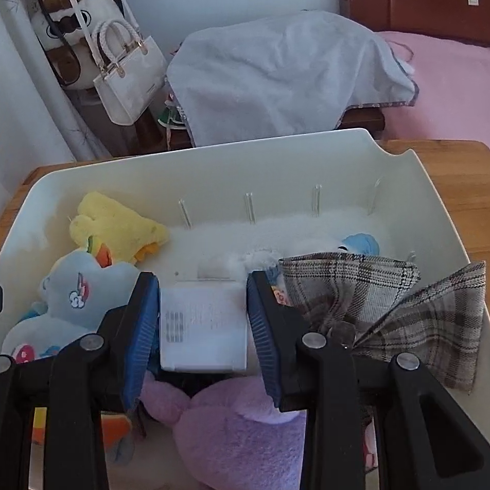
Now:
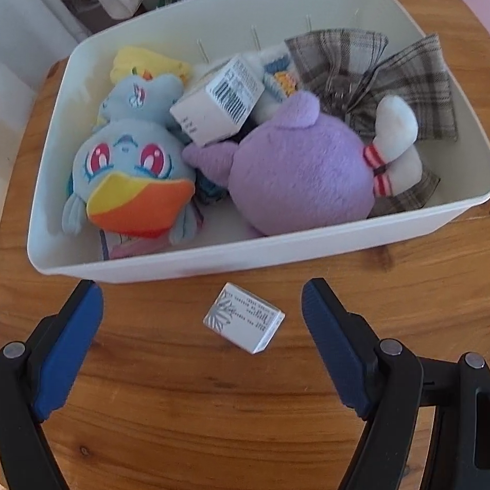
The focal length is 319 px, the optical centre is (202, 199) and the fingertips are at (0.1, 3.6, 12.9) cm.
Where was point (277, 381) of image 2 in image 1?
out of view
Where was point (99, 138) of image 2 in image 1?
[29, 335]
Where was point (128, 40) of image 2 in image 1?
[99, 185]
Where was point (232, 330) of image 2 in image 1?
out of view
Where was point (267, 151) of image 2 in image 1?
[220, 439]
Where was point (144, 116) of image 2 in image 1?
[82, 322]
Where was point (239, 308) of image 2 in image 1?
out of view
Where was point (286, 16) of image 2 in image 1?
[291, 184]
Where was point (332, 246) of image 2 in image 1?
out of view
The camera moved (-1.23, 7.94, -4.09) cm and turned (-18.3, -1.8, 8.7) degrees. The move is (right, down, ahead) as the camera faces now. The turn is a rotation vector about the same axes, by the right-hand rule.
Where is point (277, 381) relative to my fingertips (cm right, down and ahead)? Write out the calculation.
Same point in image 1: out of view, so can't triangulate
Depth by eye ≈ 19.2 cm
Right of the camera ≈ 5.2 cm
Down from the camera ≈ 12.7 cm
Offset = (right, down, depth) - fingertips = (5.2, 12.7, 19.2) - (0.1, 3.6, 12.9) = (5.1, 9.1, 6.3) cm
Between the fingers? no
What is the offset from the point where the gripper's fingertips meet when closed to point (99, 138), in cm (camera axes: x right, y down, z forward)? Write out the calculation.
Same point in image 1: (29, 335)
Lens distortion: too large to triangulate
Depth by eye ≈ 20.4 cm
Right of the camera ≈ -6.9 cm
Down from the camera ≈ -4.1 cm
Offset = (right, down, depth) - fingertips = (-6.9, -4.1, 20.4) - (0.1, 3.6, 12.9) = (-7.0, -7.7, 7.5) cm
Between the fingers? no
